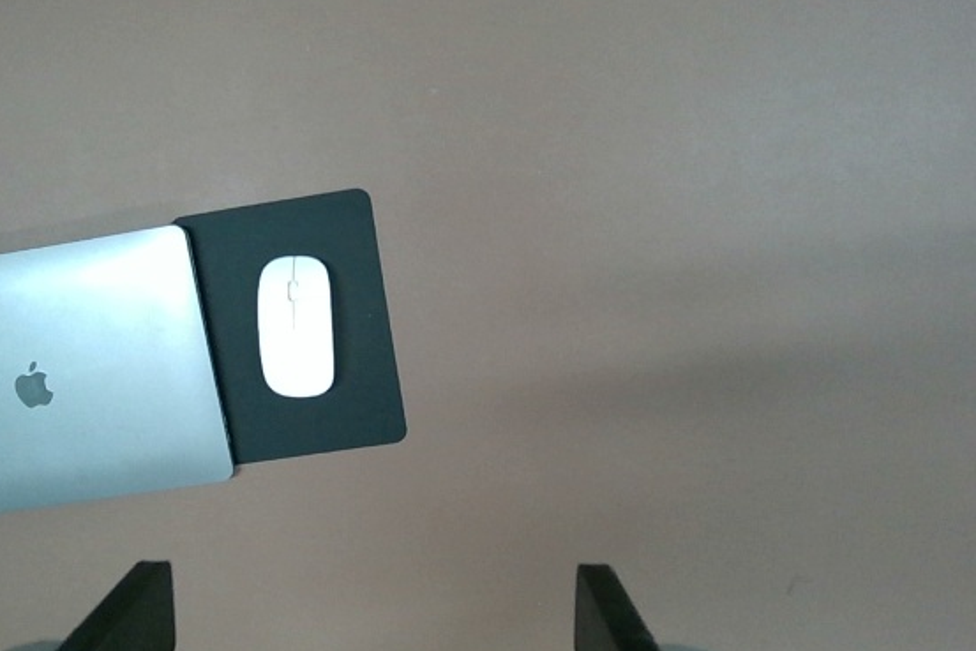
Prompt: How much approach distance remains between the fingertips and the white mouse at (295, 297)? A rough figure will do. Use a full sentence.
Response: The forward offset of the white mouse at (295, 297) from the gripper's fingertips along the gripper's pointing direction is 38 cm.

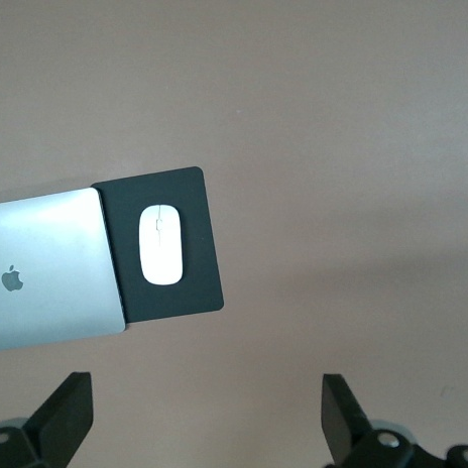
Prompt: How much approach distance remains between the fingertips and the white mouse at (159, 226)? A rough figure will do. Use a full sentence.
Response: The forward offset of the white mouse at (159, 226) from the gripper's fingertips along the gripper's pointing direction is 38 cm.

